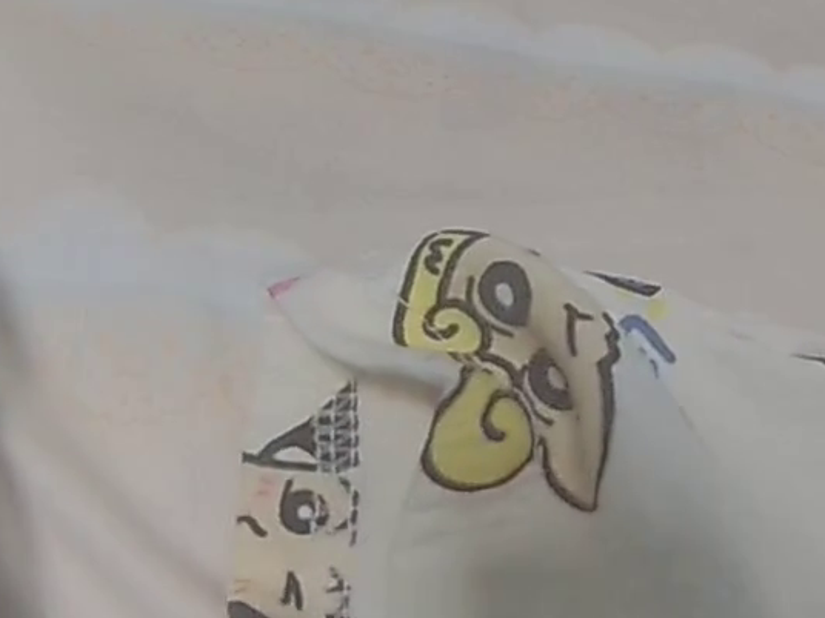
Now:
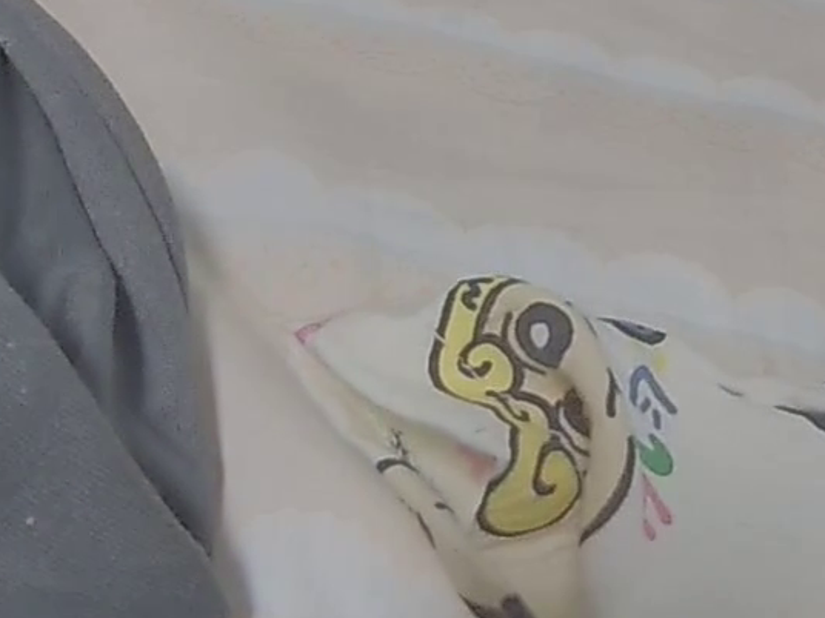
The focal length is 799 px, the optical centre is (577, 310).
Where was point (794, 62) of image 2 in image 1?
[747, 21]
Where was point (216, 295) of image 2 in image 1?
[19, 394]
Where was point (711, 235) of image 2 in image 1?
[656, 252]
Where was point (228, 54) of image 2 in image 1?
[53, 66]
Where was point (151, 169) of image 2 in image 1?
out of view
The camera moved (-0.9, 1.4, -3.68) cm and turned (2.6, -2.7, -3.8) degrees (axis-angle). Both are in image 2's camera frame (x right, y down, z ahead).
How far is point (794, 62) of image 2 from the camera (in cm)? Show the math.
Match in image 1: (747, 21)
Lens distortion: too large to triangulate
Depth: about 23.9 cm
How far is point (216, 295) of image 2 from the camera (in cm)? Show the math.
Match in image 1: (19, 394)
Lens distortion: too large to triangulate
Depth: about 13.9 cm
